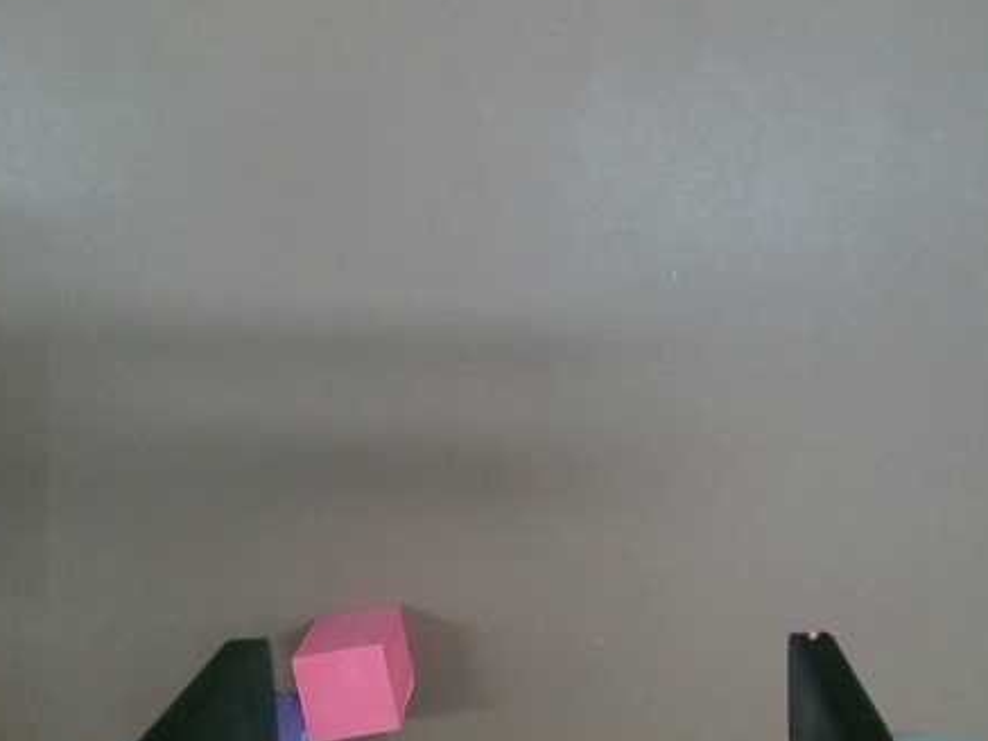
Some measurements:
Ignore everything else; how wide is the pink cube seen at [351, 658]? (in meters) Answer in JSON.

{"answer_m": 0.07}

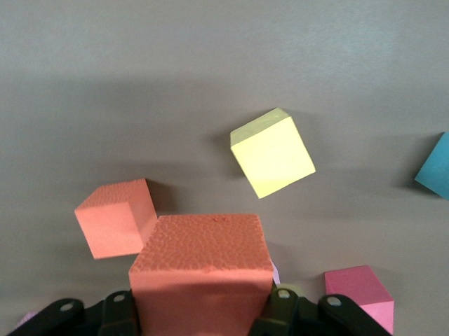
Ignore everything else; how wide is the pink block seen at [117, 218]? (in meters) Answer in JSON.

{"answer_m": 0.08}

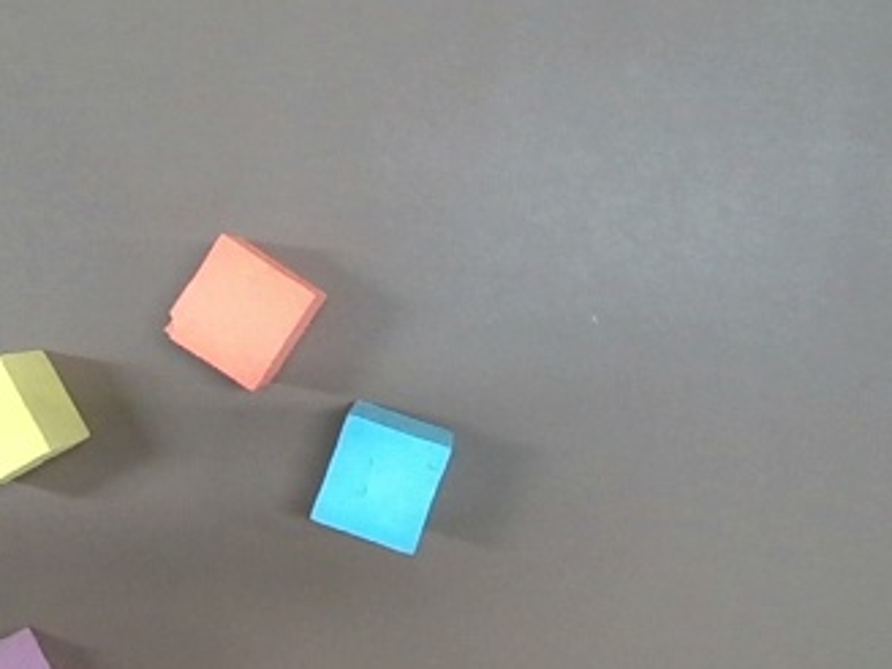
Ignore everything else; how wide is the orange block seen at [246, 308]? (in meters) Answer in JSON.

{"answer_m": 0.06}

